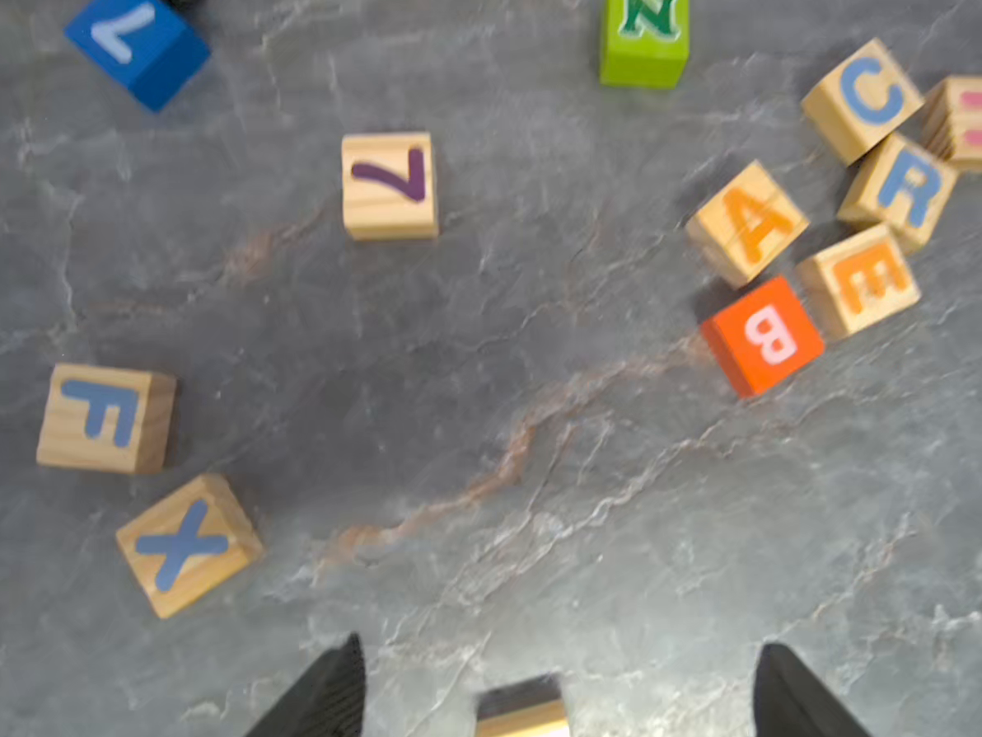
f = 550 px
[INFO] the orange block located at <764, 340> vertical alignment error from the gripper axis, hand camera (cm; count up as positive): 1.0
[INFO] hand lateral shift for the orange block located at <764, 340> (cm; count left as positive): -7.7
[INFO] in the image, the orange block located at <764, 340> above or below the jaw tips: above
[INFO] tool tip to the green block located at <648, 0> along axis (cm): 16.5
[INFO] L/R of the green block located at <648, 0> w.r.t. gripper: right
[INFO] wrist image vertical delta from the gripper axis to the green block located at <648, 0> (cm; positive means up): 10.8
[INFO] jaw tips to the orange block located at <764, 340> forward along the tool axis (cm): 11.0
